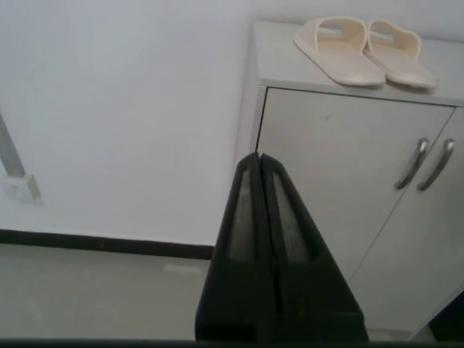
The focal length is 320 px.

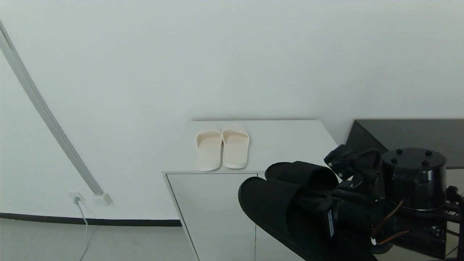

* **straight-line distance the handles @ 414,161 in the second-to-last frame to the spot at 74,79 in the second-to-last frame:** 61.9 cm
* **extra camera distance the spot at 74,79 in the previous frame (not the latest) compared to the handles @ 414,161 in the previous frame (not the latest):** 20.7 cm
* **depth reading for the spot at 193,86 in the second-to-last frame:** 63.3 cm
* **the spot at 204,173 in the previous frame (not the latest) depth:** 76.5 cm
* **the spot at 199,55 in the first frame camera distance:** 59.9 cm
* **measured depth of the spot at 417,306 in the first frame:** 67.4 cm
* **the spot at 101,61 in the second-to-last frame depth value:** 60.4 cm
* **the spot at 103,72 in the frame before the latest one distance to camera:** 61.8 cm
